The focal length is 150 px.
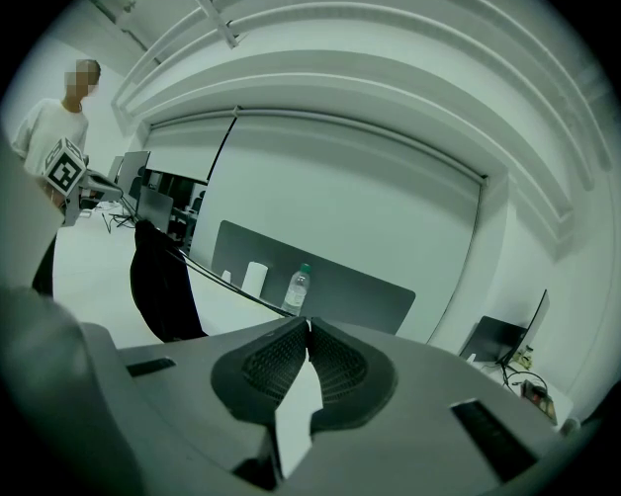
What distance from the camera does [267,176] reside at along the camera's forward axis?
80.5 cm

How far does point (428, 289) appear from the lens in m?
0.69

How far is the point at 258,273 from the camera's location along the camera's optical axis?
51.1 centimetres

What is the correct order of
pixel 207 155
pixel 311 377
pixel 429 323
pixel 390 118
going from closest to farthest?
1. pixel 311 377
2. pixel 390 118
3. pixel 429 323
4. pixel 207 155

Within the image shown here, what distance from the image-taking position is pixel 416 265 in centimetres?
69.1

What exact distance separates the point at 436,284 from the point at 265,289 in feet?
2.88

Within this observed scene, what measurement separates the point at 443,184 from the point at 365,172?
469 millimetres

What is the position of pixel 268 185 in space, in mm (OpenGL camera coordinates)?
(-241, 359, -805)

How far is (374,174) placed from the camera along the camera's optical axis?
706 mm

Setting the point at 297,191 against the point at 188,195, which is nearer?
the point at 297,191

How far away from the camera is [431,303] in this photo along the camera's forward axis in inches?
27.01

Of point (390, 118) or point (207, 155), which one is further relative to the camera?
point (207, 155)

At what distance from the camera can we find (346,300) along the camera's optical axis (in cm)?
50.0

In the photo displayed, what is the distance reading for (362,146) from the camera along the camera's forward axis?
0.71 meters

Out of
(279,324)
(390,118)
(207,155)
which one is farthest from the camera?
(207,155)

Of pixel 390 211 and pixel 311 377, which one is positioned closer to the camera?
pixel 311 377

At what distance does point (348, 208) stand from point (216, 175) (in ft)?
2.99

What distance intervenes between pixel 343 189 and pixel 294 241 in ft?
1.24

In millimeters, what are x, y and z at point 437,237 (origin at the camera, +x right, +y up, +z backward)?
(684, 53, -663)

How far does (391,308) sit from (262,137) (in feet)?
3.75

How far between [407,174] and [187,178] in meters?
1.56

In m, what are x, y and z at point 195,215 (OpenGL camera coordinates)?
(-1.557, 0.428, -1.717)

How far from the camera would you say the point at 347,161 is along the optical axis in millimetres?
726
